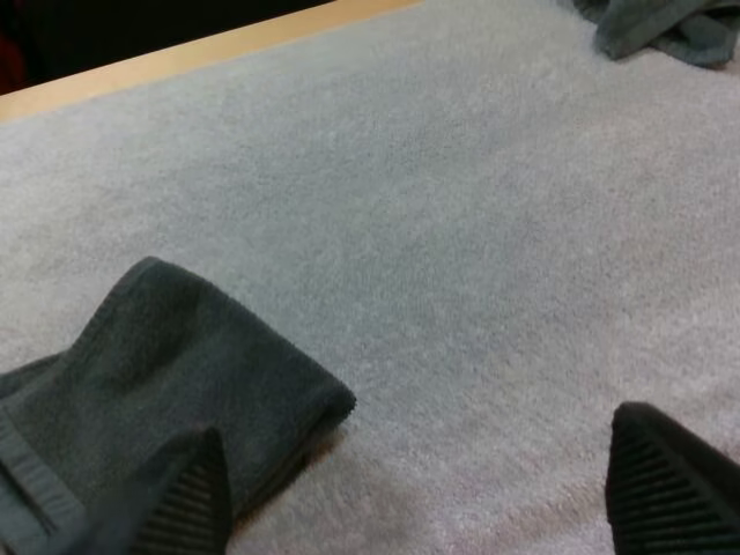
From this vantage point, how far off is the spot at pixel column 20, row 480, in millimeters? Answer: 300 mm
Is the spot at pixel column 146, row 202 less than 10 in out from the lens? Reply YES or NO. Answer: NO
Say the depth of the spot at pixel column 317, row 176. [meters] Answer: 0.502 m
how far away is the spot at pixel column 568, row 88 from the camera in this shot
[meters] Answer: 0.536 m
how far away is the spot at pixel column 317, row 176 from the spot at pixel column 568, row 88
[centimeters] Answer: 20.3 cm
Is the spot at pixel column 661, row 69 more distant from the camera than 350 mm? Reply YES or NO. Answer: YES
